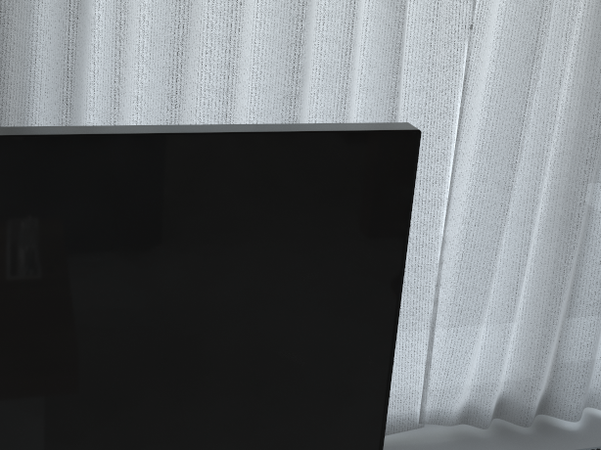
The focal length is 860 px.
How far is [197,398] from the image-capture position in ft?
1.97

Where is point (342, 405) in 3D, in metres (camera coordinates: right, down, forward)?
(0.03, 0.13, 0.64)

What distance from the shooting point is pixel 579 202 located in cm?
231

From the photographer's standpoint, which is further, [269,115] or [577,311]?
[577,311]

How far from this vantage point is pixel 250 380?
0.61 metres

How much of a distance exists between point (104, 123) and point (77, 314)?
1365 millimetres

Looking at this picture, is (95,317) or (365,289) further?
(365,289)

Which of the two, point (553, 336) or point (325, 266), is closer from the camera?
point (325, 266)

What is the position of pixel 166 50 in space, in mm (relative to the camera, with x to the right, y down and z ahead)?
(-286, -373, 1815)

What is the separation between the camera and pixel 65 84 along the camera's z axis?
174 cm

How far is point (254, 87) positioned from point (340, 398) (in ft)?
4.63

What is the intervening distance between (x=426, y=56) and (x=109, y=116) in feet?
2.49

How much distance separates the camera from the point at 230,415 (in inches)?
24.2

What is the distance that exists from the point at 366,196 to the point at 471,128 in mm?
1642

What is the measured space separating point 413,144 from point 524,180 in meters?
1.78

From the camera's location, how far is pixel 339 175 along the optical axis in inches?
22.4

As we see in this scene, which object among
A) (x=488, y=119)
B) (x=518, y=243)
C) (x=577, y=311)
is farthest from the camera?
(x=577, y=311)

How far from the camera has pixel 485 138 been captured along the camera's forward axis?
2207mm

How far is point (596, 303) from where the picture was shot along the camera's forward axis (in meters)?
2.47

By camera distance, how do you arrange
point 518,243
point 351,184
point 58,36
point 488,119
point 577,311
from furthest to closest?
point 577,311 → point 518,243 → point 488,119 → point 58,36 → point 351,184

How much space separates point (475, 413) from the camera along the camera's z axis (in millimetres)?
2510

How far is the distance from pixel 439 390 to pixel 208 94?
1067mm

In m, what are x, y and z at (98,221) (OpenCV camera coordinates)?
(-0.12, 0.00, 0.53)
